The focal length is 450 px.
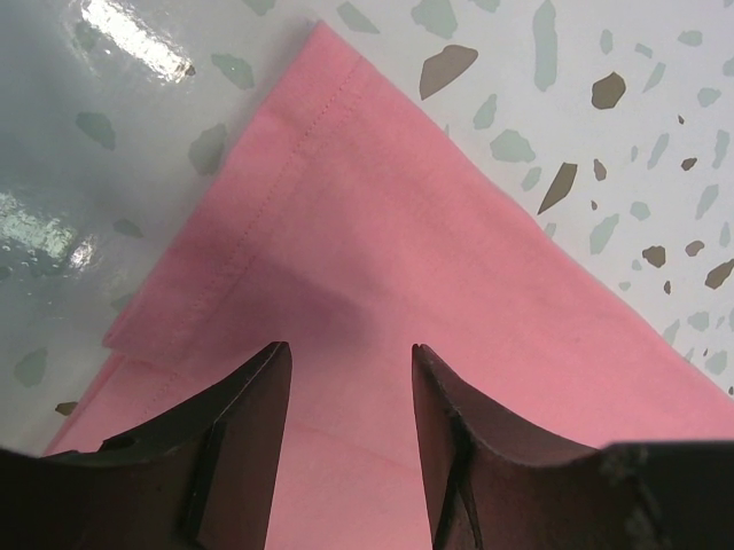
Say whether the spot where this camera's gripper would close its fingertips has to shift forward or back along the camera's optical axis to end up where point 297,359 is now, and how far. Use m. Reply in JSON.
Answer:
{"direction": "forward", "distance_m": 0.023}

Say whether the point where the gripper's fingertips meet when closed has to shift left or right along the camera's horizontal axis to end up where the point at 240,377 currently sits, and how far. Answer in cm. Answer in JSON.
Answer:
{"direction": "left", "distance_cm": 2.4}

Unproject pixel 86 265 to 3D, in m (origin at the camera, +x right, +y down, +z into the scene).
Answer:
(-0.090, -0.004, 0.138)

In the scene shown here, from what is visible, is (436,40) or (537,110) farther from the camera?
(537,110)

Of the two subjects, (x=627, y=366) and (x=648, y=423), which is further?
(x=648, y=423)

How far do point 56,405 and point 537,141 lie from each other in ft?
0.663

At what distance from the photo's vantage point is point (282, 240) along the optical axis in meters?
0.154

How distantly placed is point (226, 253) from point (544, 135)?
13.5 centimetres

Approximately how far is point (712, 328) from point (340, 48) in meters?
0.267

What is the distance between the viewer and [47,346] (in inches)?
5.53

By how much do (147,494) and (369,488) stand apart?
17.0cm

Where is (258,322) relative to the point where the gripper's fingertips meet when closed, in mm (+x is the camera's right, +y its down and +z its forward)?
(-34, -9, 13)

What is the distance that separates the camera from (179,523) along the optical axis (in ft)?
0.201

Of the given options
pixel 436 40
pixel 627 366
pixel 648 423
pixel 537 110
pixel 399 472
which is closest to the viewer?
pixel 436 40

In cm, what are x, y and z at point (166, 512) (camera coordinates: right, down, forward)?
(-2.7, 3.0, 5.7)

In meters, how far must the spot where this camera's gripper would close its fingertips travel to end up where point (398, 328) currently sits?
0.041

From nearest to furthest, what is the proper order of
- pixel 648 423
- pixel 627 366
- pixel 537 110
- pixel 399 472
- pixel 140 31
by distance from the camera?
pixel 140 31 < pixel 537 110 < pixel 399 472 < pixel 627 366 < pixel 648 423

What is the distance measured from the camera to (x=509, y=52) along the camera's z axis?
6.62 inches

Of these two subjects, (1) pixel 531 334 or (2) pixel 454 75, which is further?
(1) pixel 531 334

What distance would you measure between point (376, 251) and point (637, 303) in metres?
0.153

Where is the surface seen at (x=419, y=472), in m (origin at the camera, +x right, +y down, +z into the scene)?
(0.021, 0.093, 0.212)

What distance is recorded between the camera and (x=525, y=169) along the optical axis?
0.186 meters

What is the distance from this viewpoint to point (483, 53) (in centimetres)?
16.5

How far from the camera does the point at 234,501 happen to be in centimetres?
8.5

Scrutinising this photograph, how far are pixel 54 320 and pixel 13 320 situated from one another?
0.035ft

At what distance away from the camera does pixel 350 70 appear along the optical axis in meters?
0.148

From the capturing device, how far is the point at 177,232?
5.69 inches
